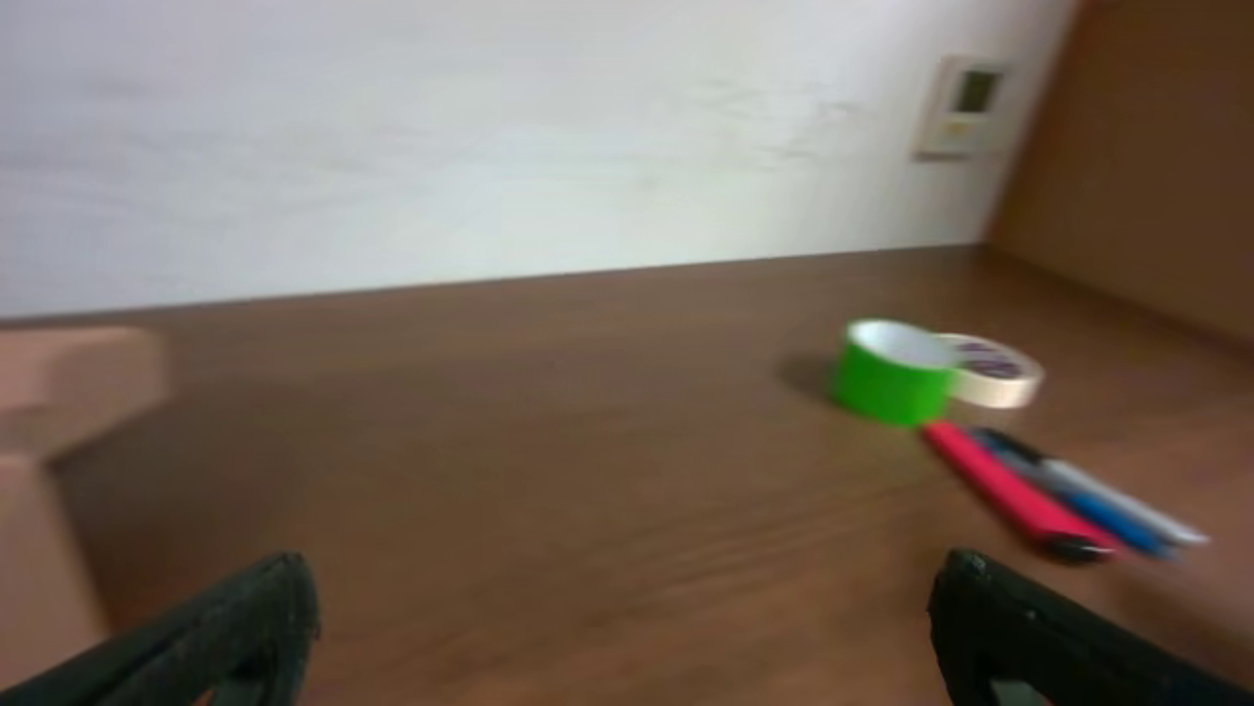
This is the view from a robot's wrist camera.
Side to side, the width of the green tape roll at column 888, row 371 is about 7.9 centimetres.
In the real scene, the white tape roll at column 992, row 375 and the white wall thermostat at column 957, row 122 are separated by 46.2 centimetres, point to point.
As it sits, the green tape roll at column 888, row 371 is 4.5 centimetres tall.
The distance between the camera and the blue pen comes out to 40.3 centimetres.
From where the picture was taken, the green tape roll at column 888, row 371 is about 47.6 centimetres away.
